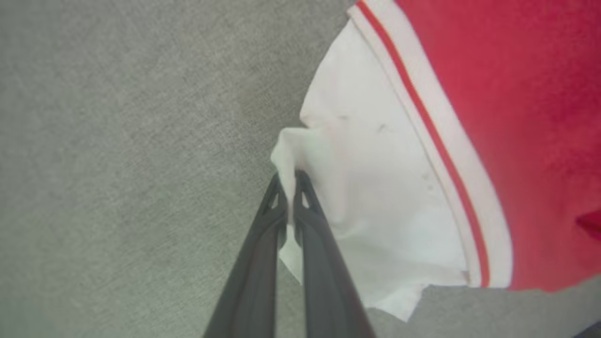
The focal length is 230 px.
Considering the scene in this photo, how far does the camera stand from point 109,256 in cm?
13.0

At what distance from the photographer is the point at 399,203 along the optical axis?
118 millimetres

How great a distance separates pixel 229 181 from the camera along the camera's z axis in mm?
121

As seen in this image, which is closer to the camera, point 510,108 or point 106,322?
point 510,108

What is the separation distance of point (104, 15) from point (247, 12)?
0.254ft

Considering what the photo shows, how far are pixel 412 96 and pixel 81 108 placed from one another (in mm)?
174

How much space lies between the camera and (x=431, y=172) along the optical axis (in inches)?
4.59

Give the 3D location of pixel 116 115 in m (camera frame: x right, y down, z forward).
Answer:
(-0.097, -0.025, 0.120)

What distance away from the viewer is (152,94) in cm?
11.8

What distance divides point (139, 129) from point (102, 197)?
0.151 ft

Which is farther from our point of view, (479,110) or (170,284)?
(170,284)

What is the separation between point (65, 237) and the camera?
131 millimetres

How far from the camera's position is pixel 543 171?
0.364 feet

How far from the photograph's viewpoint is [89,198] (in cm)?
12.7

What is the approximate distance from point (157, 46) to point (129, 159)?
6.1 cm

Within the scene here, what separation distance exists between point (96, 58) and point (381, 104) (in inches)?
5.94

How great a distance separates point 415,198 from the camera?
0.12 m

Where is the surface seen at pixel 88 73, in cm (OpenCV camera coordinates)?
(-11.3, -4.8, 11.9)

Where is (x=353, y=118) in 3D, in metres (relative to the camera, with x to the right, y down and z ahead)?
(0.027, -0.022, 0.114)

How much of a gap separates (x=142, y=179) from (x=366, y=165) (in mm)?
119

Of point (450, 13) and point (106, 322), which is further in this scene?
point (106, 322)
